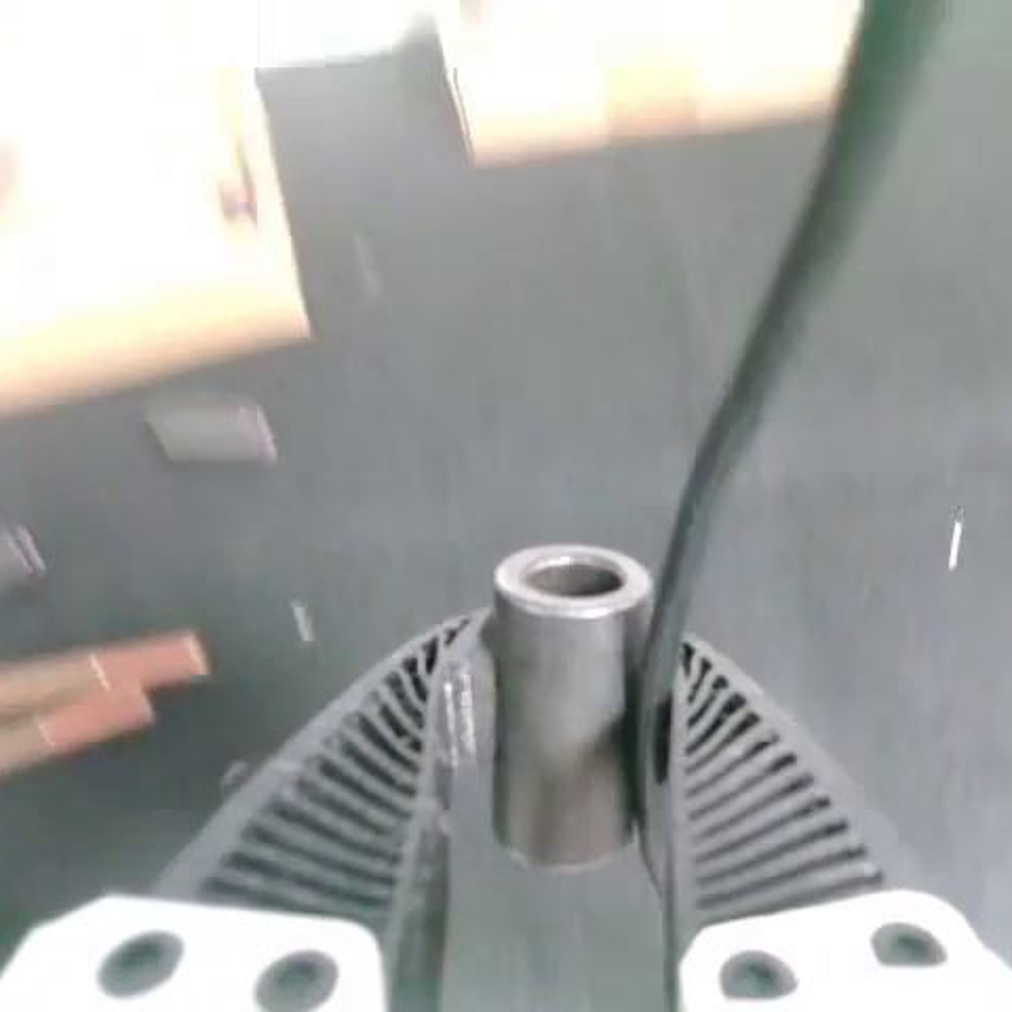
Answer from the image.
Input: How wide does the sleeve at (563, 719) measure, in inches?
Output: 0.7 inches
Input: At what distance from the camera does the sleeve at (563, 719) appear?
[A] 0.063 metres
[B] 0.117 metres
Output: B
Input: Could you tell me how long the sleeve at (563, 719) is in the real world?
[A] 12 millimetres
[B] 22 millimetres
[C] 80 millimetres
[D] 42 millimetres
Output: D
